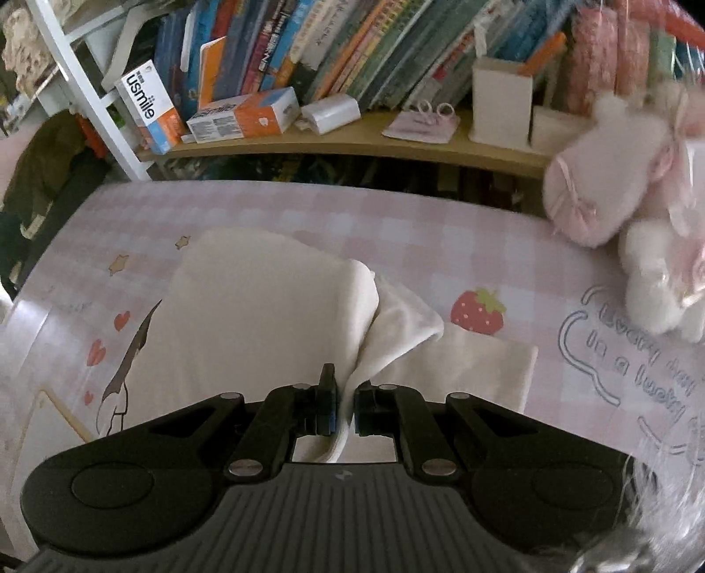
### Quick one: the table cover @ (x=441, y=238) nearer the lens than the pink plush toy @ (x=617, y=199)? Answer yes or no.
No

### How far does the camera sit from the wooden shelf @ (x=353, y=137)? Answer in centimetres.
29.5

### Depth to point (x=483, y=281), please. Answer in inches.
8.4

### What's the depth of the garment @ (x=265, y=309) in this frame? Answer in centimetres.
19.9

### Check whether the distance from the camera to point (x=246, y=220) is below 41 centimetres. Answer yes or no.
Yes

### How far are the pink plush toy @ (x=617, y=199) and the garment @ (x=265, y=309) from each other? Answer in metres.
0.242

